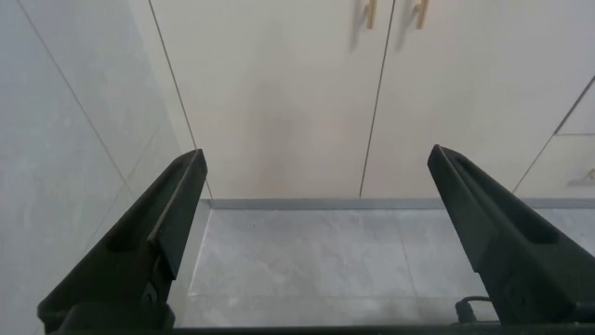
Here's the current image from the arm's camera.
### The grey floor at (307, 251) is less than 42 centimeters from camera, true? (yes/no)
no

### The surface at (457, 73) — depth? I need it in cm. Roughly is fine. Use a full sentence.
The surface at (457, 73) sits 54 centimeters from the camera.

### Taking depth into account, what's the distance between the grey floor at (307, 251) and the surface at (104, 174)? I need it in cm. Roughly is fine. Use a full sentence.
The straight-line distance between the grey floor at (307, 251) and the surface at (104, 174) is 52 centimeters.

